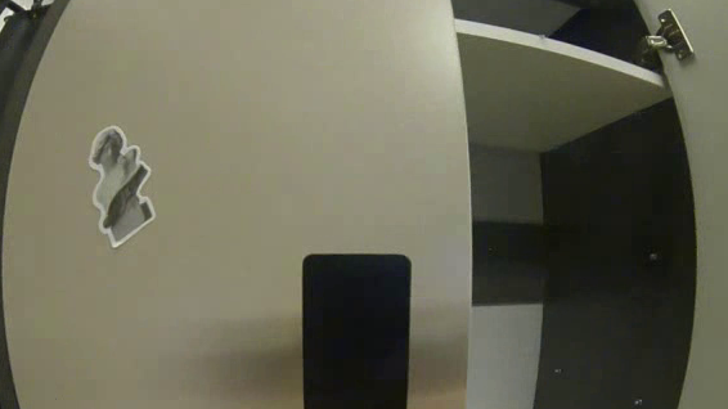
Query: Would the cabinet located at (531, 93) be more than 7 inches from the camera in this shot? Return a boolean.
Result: true
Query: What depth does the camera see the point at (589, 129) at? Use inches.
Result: 15.9 inches
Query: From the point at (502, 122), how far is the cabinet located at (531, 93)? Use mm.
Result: 85 millimeters
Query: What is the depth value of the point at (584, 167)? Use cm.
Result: 42.7 centimeters
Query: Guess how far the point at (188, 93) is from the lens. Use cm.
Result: 18.8 centimeters
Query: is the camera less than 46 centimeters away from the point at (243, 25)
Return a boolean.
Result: true
